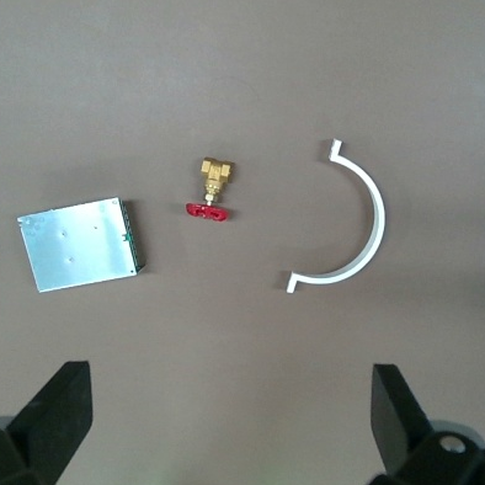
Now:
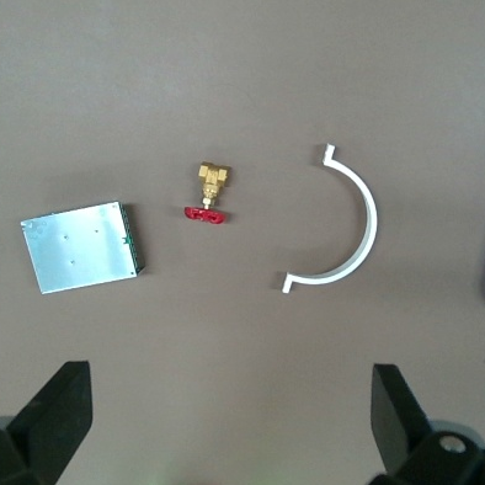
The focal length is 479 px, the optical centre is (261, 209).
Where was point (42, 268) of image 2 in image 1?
[40, 266]
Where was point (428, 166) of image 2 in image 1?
[438, 163]
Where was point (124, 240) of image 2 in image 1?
[124, 237]
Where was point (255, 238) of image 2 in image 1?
[259, 236]
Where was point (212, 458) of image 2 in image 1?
[213, 463]
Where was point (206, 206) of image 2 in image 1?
[208, 202]
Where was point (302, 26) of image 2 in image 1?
[308, 18]
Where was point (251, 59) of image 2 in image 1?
[256, 52]
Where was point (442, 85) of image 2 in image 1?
[452, 79]
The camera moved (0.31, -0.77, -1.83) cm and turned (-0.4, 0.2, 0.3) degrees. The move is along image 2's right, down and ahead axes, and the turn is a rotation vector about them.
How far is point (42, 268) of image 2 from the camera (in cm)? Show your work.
In image 1: (40, 266)
Lens distortion: small
Corrected for the turn = (40, 266) rotated by (0.4, -0.2, -0.3) degrees = (38, 264)
Parallax in x = 38 - 42 = -4 px, too small to triangulate
Depth ≈ 60.6 cm
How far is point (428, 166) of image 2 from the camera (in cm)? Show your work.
In image 1: (438, 163)
Lens distortion: small
Corrected for the turn = (438, 163) rotated by (0.4, -0.2, -0.3) degrees = (436, 159)
Parallax in x = 436 - 428 = 8 px, too small to triangulate
Depth ≈ 61.0 cm
